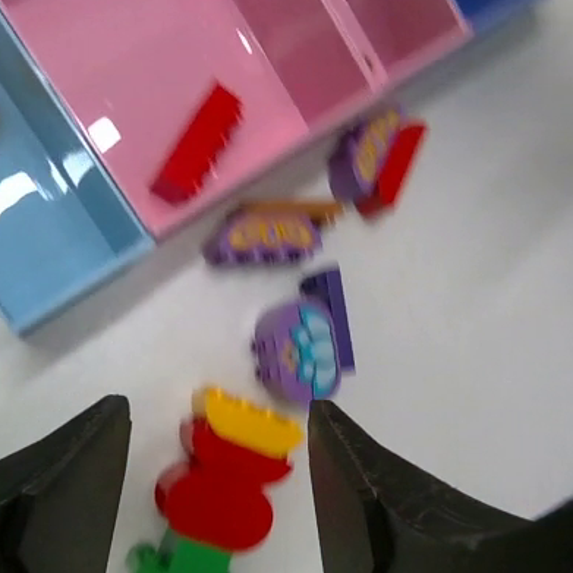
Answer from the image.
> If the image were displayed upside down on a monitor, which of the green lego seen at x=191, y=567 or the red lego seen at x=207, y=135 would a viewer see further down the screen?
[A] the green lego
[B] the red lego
[B]
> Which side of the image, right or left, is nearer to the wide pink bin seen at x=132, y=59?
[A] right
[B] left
[B]
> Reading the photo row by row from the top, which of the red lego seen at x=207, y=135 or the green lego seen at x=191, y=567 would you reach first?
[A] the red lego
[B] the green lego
[A]
